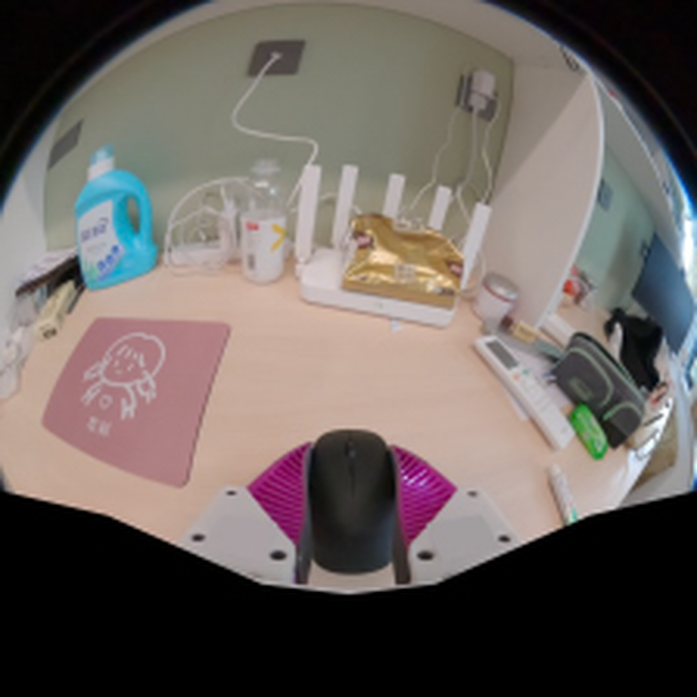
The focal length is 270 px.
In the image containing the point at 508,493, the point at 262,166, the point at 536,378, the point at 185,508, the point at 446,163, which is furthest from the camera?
the point at 446,163

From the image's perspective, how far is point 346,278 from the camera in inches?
13.15

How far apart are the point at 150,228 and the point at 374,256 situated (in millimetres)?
408

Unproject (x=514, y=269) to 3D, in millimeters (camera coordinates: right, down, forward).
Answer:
(300, -142, 411)

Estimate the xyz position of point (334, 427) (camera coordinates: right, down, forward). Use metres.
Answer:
(-0.013, 0.073, 0.241)

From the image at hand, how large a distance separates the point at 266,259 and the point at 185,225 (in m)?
0.236

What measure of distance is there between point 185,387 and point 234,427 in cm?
7.5

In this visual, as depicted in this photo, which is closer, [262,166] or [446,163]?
[262,166]

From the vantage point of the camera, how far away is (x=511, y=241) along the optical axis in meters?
0.412

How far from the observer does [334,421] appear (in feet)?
0.807

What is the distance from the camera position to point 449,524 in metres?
0.076

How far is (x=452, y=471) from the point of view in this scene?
8.67 inches

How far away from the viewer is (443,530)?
73mm

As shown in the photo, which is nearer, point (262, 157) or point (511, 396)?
point (511, 396)

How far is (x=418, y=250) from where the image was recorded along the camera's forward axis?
0.330m

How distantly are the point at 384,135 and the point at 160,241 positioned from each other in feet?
1.567

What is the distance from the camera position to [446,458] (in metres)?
0.230

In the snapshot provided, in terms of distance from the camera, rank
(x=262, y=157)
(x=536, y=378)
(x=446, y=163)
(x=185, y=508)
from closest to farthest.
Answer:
(x=185, y=508)
(x=536, y=378)
(x=262, y=157)
(x=446, y=163)

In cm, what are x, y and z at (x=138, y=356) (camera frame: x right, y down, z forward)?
(-25.3, 1.0, 25.4)

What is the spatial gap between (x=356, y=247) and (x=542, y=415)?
1.036 ft

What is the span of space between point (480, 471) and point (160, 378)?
13.50 inches

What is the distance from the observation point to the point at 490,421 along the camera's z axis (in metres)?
0.268

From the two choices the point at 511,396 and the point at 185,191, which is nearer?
the point at 511,396
